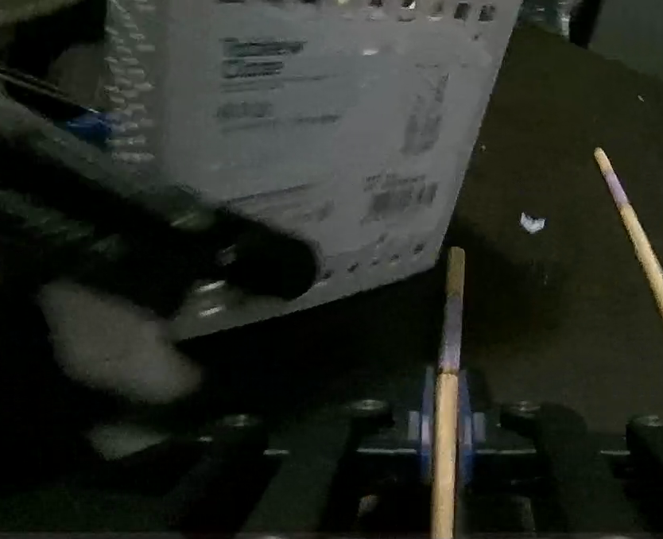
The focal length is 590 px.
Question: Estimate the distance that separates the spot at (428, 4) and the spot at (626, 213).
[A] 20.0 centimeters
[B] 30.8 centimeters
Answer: [A] 20.0 centimeters

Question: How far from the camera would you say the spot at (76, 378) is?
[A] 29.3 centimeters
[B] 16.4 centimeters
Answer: [B] 16.4 centimeters

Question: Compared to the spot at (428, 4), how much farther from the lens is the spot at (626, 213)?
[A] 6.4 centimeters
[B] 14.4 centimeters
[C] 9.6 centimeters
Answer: [B] 14.4 centimeters

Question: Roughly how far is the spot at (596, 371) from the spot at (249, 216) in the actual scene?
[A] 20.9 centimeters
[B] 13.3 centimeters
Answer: [B] 13.3 centimeters

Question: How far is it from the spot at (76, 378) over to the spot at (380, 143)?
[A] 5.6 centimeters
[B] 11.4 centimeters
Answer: [B] 11.4 centimeters

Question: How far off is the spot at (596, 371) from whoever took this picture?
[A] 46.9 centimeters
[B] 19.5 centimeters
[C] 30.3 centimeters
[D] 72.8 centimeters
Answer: [B] 19.5 centimeters

